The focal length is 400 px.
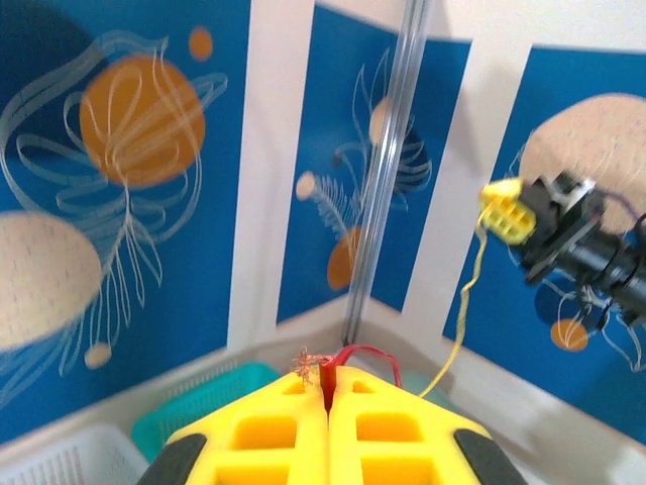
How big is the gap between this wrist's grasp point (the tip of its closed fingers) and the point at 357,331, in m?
1.011

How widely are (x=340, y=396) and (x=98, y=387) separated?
63.9cm

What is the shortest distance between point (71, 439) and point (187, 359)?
0.646 ft

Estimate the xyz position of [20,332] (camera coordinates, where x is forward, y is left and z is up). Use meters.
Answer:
(0.478, 0.369, -0.111)

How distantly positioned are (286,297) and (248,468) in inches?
31.14

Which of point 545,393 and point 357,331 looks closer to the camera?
point 545,393

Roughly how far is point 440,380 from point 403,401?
959mm

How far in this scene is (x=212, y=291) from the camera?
0.685 metres

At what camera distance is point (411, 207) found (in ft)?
2.991

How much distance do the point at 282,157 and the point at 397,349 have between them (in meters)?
0.584

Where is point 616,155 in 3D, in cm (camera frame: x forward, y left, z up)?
(64.8, -48.3, 14.3)

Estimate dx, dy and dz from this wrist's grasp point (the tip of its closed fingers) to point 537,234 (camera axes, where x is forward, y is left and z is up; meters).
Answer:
(0.287, -0.205, 0.042)

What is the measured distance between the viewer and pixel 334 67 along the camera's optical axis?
0.713m

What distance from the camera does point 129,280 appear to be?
0.562m

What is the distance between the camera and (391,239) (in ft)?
3.164

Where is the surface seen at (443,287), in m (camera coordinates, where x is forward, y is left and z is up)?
(0.896, -0.271, -0.103)

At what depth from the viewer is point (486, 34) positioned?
2.442 ft

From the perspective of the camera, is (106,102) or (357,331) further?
(357,331)

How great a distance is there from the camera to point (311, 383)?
0.083 m

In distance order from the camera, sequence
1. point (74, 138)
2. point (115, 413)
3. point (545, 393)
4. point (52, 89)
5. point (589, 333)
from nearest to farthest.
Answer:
point (52, 89) < point (74, 138) < point (115, 413) < point (589, 333) < point (545, 393)

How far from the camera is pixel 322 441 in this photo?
6.3 cm

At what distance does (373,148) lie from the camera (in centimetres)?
89.1

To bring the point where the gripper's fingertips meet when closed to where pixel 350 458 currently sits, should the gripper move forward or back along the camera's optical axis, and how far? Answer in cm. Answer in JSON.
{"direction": "back", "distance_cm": 3.5}

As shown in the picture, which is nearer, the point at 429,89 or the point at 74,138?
the point at 74,138

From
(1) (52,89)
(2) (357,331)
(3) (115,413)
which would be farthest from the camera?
(2) (357,331)

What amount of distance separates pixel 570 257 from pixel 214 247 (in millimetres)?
501

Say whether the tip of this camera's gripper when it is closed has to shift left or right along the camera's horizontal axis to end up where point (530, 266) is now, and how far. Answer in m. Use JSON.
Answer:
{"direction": "right", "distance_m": 0.211}
